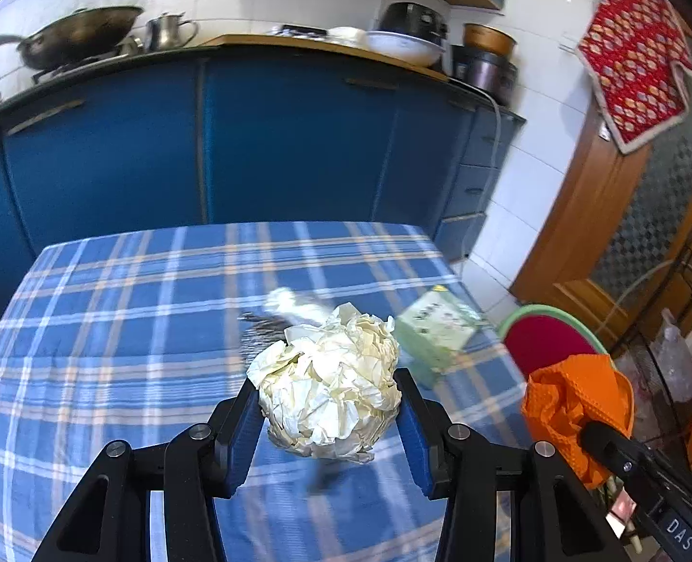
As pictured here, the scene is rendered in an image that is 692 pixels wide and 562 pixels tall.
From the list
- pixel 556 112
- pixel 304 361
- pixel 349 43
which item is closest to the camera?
pixel 304 361

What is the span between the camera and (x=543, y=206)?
1.070 metres

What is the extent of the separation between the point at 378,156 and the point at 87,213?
66.8cm

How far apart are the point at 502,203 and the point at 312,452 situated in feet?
4.678

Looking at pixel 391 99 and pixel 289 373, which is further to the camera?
pixel 391 99

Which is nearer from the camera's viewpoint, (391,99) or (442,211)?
(391,99)

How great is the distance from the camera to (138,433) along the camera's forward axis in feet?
0.475

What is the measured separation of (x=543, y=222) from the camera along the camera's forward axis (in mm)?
1091

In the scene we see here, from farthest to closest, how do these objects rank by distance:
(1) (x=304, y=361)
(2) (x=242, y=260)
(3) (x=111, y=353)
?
1. (2) (x=242, y=260)
2. (3) (x=111, y=353)
3. (1) (x=304, y=361)

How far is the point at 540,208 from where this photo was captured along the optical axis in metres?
1.083

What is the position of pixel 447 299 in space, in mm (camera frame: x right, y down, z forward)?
(93, 16, 263)

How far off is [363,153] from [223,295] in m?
0.560

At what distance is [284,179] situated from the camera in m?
0.603

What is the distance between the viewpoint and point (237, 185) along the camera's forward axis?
545mm

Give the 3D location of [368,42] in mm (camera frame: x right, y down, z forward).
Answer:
(67, -624, 594)

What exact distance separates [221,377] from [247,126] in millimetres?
464

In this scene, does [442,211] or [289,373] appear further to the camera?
[442,211]

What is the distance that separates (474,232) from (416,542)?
1.400m

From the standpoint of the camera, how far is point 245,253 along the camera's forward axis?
0.309m

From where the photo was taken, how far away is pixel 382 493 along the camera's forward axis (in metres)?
0.149

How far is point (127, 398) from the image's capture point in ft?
0.528

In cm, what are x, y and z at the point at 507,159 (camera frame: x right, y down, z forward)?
(72.9, -55.6, 112.5)

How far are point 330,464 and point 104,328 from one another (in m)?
0.223
